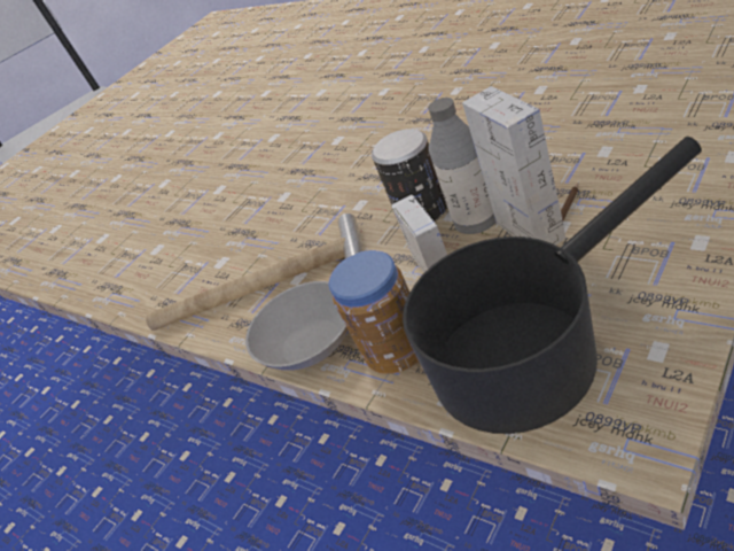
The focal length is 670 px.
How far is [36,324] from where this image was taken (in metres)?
2.310

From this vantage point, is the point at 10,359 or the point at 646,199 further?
the point at 10,359

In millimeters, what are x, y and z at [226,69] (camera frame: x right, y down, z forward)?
(-333, -489, 1604)

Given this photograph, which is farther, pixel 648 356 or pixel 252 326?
pixel 252 326

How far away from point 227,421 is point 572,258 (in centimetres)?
123.3

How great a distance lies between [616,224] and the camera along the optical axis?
2.021 feet

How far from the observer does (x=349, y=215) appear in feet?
3.003

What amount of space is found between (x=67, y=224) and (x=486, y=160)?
2.829ft

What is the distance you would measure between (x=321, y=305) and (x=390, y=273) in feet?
0.617

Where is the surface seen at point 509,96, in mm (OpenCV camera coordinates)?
(151, -188, 696)

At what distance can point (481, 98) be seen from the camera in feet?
2.347

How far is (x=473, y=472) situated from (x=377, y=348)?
2.408 ft

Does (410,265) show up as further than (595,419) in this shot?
Yes

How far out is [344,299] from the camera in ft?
2.101

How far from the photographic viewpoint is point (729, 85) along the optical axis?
872 mm

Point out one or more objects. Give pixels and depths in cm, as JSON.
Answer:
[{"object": "bowl", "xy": [296, 328], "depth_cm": 81.1}, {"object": "pot", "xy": [518, 318], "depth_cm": 69.6}, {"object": "hammer", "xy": [263, 277], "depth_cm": 88.4}, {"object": "box", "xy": [515, 164], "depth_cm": 68.6}]

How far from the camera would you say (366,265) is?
663 millimetres

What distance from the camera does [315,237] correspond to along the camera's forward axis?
950 millimetres
